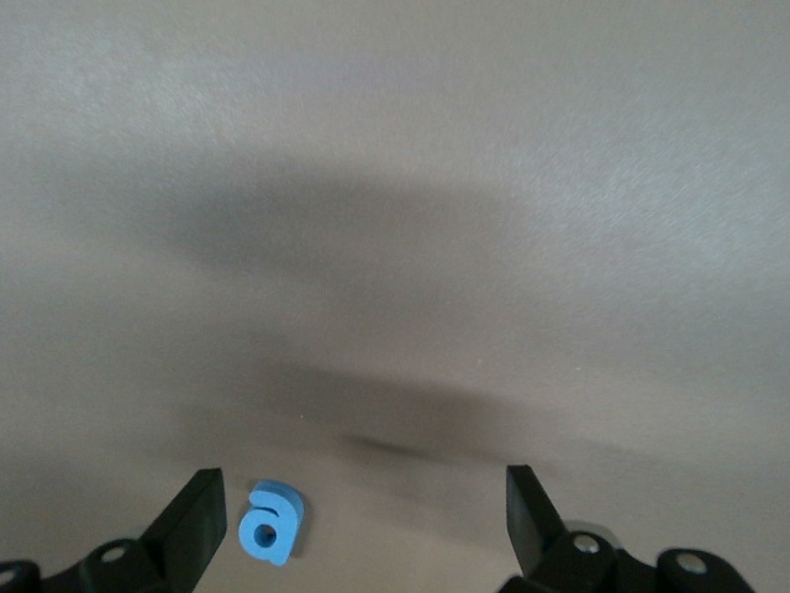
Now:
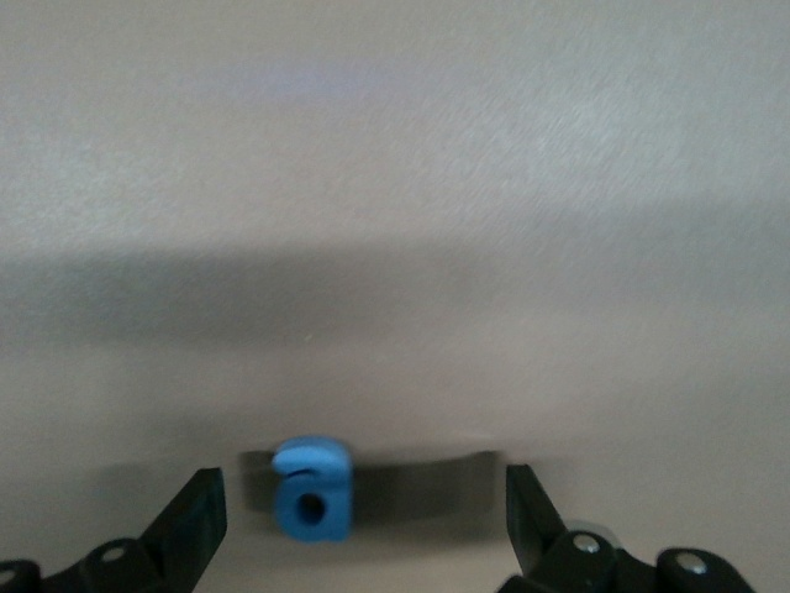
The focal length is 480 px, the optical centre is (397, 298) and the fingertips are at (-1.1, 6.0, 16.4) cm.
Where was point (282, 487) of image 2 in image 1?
[248, 515]
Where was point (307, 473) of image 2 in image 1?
[270, 511]
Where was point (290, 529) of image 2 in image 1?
[247, 544]
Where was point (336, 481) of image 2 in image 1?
[288, 524]
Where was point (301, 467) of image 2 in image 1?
[266, 506]
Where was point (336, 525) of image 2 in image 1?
[280, 552]
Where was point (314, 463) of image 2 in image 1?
[276, 506]
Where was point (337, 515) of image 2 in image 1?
[283, 545]
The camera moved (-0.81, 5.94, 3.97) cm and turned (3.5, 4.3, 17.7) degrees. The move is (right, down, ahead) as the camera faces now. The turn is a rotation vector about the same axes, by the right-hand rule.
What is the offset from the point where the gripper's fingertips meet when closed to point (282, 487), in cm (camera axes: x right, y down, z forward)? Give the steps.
Same point in image 1: (248, 515)
Lens distortion: small
Without the rotation = (248, 515) rotated by (-3.5, -4.3, -17.7) degrees = (285, 599)
Disparity in y = 599 − 487 = 112 px
Pixels from centre = 599 − 298 = 301 px
Depth = (focal length × move down − pixels from centre × move ahead) / disparity = (480 × 5.94 − 301 × 3.97) / 112 = (2851.2 − 1194.97) / 112 = 1656.23 / 112 = 14.8 cm
Right of the camera = (x − centre x) × depth / focal length = (282 − 397) × 14.8 / 480 = -3.5 cm
Down from the camera = (y − centre y) × depth / focal length = (487 − 298) × 14.8 / 480 = 5.8 cm
Offset = (right, down, depth) − fingertips = (-3.5, 5.8, 14.8) − (-1.1, 6.0, 16.4) = (-2.4, -0.2, -1.6) cm
Would closing now pinch that exact spot? maybe
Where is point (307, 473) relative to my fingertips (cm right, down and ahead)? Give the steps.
Same point in image 1: (270, 511)
Lens distortion: small
Without the rotation = (270, 511) rotated by (-3.5, -4.3, -17.7) degrees = (306, 587)
Disparity in y = 587 − 473 = 114 px
Pixels from centre = 587 − 298 = 289 px
Depth = (focal length × move down − pixels from centre × move ahead) / disparity = (480 × 5.94 − 289 × 3.97) / 114 = (2851.2 − 1147.33) / 114 = 1703.87 / 114 = 14.9 cm
Right of the camera = (x − centre x) × depth / focal length = (307 − 397) × 14.9 / 480 = -2.8 cm
Down from the camera = (y − centre y) × depth / focal length = (473 − 298) × 14.9 / 480 = 5.4 cm
Offset = (right, down, depth) − fingertips = (-2.8, 5.4, 14.9) − (-1.1, 6.0, 16.4) = (-1.7, -0.6, -1.5) cm
Would closing now pinch that exact spot? yes
